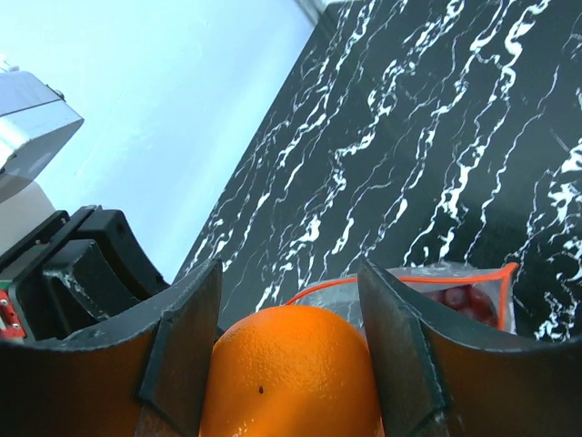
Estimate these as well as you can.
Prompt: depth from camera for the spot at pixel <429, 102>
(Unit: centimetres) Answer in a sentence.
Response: Its depth is about 46.9 cm.

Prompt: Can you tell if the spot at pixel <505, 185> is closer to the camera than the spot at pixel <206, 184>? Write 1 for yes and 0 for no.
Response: 1

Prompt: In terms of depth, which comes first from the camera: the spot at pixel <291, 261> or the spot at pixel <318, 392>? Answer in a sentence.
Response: The spot at pixel <318, 392> is in front.

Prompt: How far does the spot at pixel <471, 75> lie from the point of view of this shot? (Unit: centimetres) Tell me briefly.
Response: Depth: 44.7 cm.

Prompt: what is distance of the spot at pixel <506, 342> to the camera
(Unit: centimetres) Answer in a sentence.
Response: The depth is 6.5 cm.

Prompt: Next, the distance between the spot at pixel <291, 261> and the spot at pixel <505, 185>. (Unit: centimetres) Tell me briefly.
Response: About 28.1 cm, straight-line.

